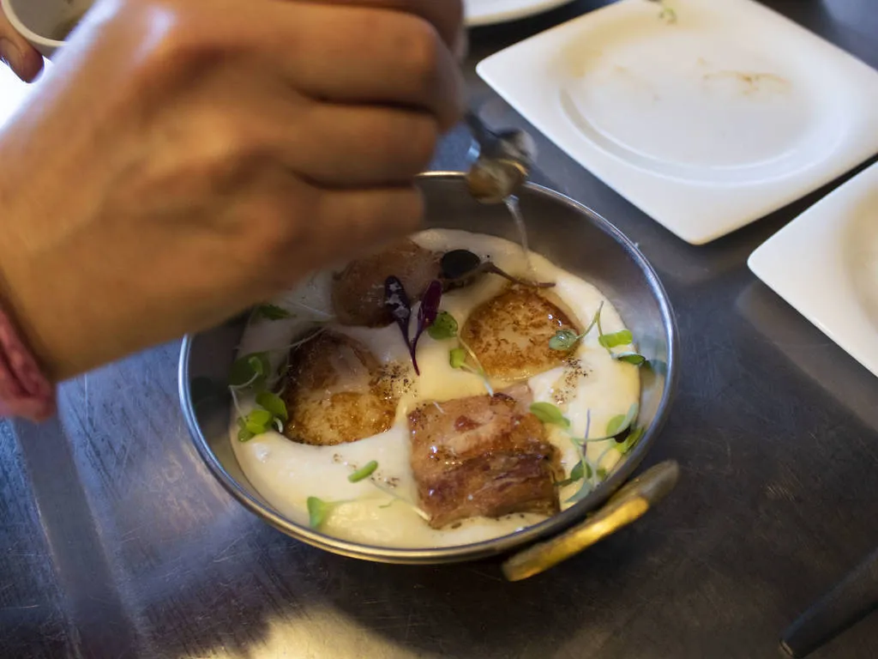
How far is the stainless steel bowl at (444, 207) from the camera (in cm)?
23.7
